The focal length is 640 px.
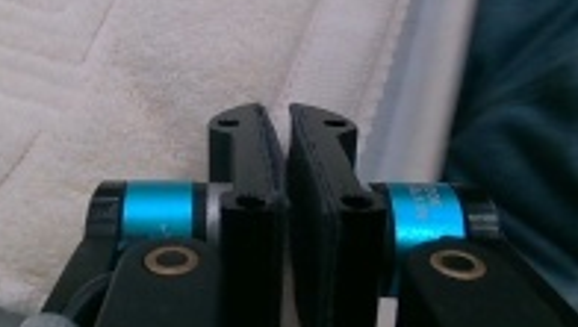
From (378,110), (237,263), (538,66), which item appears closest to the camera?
(237,263)

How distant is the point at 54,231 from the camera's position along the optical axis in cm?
12.3

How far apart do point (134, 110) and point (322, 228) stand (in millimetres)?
71

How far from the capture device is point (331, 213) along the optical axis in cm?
8.1

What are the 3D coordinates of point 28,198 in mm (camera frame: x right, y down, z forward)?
(-53, 7, 125)

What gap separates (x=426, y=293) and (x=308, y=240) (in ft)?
0.08

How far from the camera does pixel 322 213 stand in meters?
0.08

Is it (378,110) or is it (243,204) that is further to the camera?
(378,110)

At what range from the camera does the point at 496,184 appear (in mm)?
255

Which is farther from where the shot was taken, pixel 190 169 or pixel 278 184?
pixel 190 169

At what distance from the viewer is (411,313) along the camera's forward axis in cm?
7.3

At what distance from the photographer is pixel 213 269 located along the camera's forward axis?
71mm

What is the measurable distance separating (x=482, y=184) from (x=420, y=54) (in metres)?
0.11

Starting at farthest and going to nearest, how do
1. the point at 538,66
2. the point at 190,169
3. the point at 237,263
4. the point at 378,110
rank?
the point at 538,66
the point at 378,110
the point at 190,169
the point at 237,263

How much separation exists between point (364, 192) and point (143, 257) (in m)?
0.03

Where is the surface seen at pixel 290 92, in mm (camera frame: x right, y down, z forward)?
(0, -16, 148)

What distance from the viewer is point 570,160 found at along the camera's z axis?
23.3 cm

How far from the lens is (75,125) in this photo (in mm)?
135

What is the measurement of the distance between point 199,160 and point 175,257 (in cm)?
5.5

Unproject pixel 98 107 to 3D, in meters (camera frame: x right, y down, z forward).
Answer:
(-0.042, -0.012, 0.138)

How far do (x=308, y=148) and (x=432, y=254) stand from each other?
0.090ft

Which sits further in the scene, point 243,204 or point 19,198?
point 19,198

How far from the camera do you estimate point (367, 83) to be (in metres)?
0.15
